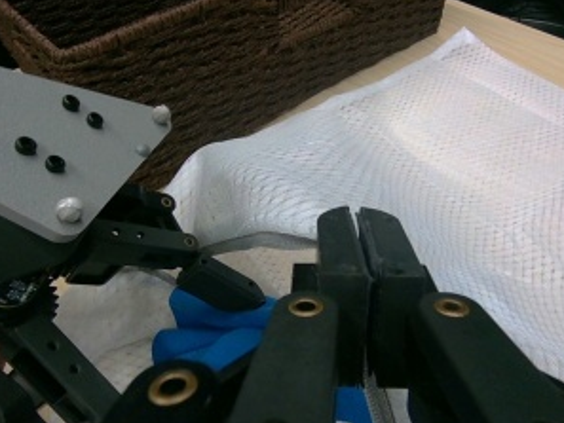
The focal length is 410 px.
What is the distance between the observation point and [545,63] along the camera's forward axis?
0.398 metres

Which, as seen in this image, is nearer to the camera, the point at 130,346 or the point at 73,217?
the point at 73,217

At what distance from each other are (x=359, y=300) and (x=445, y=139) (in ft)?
0.966

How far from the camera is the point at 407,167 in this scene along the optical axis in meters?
0.317

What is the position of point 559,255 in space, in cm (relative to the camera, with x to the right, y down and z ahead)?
(18.4, 2.9, 25.7)

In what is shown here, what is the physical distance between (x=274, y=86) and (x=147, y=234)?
0.212 metres

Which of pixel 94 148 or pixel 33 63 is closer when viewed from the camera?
pixel 94 148

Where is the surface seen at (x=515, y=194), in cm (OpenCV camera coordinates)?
(17.4, -1.3, 29.3)

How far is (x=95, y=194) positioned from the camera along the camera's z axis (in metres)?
0.107

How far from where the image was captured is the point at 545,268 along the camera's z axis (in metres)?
0.252

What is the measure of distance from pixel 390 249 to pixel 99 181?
7.5cm

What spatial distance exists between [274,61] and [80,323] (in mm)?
232

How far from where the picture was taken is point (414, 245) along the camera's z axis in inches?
10.77

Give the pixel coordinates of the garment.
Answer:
[211, 334]

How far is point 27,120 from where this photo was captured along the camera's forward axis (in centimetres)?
10.2

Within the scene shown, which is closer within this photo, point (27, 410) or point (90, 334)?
point (27, 410)

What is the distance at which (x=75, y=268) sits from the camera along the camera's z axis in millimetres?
163

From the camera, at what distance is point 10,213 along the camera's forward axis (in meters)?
0.094
